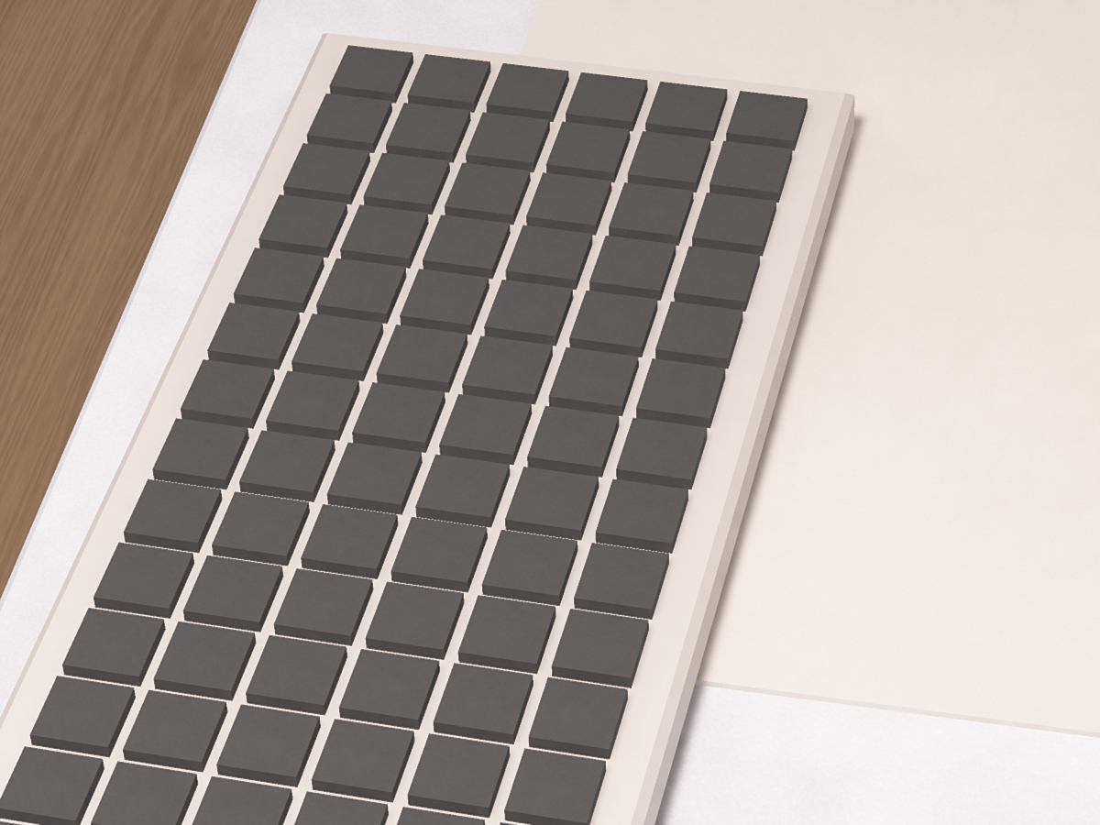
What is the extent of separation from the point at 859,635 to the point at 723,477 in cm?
4.5

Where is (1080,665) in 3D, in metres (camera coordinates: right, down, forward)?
(0.107, 0.051, 0.726)

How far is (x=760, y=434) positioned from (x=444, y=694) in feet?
0.341

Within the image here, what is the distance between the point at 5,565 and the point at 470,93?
99.5cm

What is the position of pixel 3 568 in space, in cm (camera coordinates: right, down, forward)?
(-27.2, 7.8, 179.2)

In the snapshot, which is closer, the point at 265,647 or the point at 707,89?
the point at 265,647

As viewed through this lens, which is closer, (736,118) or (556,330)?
(556,330)

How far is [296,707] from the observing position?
27.75 inches

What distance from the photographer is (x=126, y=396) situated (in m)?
0.798

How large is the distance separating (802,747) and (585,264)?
13.8 centimetres

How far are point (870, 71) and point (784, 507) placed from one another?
0.499 feet

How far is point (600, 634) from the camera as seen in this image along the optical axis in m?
0.713

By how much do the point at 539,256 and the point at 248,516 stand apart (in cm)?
10.0

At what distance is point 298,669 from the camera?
27.94 inches

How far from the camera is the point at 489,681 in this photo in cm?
70.5

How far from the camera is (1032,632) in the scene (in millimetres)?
733

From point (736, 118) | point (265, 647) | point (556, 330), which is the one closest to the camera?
point (265, 647)

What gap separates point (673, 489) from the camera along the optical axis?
74.3 cm

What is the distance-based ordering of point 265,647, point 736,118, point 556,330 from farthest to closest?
1. point 736,118
2. point 556,330
3. point 265,647

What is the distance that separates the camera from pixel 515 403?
2.506 ft

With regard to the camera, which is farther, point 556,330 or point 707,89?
point 707,89

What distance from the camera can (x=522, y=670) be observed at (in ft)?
2.331

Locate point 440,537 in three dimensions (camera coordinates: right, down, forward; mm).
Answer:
(-22, 25, 735)
